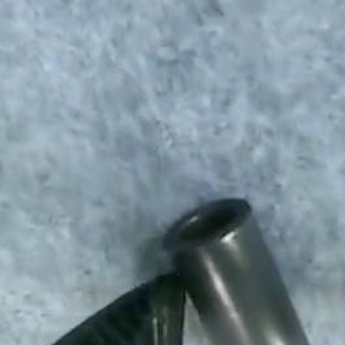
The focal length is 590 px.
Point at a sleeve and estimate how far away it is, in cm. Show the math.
Position in the image: (230, 274)
Endpoints: (198, 314), (281, 277)
Apparent size = √((281 − 198)² + (314 − 277)²) = 91 px
Physical size ≈ 1.8 cm
Distance = focal length × physical size ÷ apparent size = 590 × 1.8 ÷ 91 = 11.7 cm
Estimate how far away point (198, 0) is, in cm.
10.6
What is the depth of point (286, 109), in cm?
11.6
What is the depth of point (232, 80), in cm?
11.2
